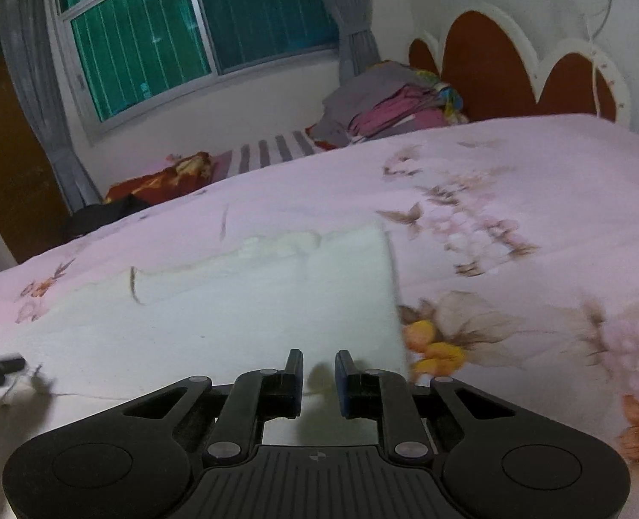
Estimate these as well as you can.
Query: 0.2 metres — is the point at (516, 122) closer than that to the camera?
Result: no
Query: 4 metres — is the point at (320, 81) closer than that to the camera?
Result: yes
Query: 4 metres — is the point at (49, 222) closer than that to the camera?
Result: yes
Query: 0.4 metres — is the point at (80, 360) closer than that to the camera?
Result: yes
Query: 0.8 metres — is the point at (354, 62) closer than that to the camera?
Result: no
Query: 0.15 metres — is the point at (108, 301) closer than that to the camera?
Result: no
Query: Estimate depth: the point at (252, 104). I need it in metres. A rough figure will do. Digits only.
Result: 1.6
